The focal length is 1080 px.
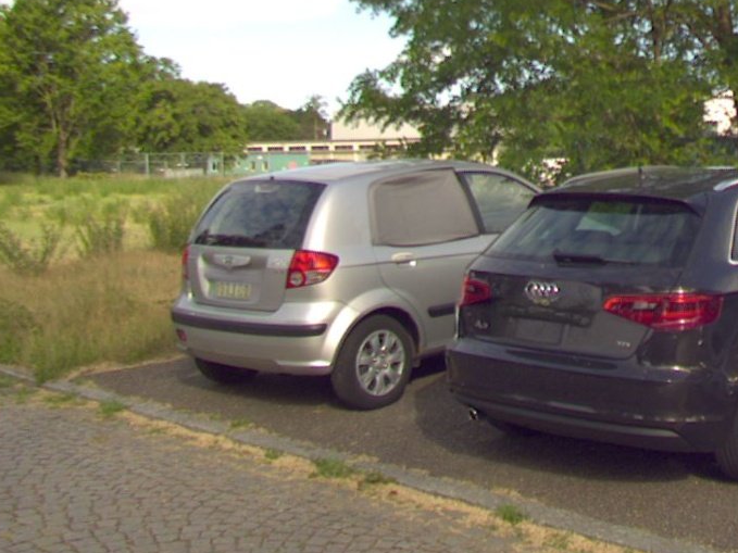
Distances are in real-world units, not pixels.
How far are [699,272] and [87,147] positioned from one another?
5647cm

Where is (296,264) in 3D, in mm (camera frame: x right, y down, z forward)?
(-407, -74, 6747)

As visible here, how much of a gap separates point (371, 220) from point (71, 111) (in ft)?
174

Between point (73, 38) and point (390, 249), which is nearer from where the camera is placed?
point (390, 249)

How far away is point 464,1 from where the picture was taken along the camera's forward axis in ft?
32.8

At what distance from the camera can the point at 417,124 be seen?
40.6 feet

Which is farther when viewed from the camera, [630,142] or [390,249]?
[630,142]

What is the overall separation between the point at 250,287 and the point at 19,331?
12.6 feet

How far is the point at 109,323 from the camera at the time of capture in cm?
958

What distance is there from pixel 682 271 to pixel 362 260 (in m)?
2.48

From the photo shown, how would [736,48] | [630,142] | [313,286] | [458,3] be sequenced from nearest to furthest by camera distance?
[313,286] < [458,3] < [630,142] < [736,48]

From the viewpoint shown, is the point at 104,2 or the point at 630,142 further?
the point at 104,2

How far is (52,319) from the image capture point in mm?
10363

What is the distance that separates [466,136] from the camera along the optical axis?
11.5 metres

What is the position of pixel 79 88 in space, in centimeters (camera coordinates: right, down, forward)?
(-1406, -923, 5776)

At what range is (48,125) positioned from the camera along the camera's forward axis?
61.1m

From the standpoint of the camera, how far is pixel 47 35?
5844 centimetres

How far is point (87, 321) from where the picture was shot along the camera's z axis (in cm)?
966

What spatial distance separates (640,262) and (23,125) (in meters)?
58.1

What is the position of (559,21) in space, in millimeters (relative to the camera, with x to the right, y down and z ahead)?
(1812, -2388, 10275)

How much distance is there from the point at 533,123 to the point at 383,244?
13.4ft

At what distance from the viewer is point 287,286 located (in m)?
6.66

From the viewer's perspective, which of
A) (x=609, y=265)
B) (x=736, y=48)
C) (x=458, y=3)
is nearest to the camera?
(x=609, y=265)
